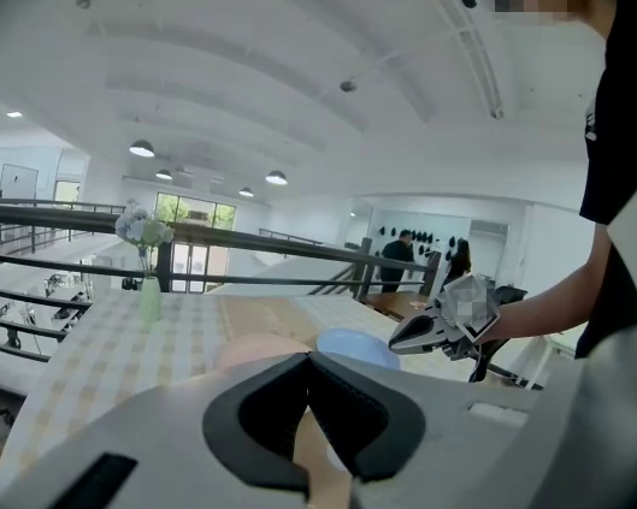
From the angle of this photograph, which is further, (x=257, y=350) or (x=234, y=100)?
(x=234, y=100)

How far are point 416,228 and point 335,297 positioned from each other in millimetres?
3952

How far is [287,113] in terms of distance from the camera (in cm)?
296.5

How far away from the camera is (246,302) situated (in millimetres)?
700

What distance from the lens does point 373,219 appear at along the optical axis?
4849 mm

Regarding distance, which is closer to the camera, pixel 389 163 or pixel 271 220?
pixel 389 163

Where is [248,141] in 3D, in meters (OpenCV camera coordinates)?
(-1.572, -2.626, 3.666)

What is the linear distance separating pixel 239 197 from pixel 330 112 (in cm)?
331.8

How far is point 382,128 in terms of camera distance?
320.9cm

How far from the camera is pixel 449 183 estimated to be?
8.305ft

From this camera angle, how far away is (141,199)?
12.746ft

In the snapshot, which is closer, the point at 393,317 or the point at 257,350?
the point at 257,350

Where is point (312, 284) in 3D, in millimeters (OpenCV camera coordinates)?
(-40, 203, 1215)

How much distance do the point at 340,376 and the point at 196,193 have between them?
5.852 meters

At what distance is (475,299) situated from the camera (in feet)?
0.744

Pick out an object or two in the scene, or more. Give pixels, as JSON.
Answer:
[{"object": "ceiling", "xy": [285, 60]}]

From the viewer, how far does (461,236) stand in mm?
3330

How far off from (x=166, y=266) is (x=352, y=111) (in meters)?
3.635
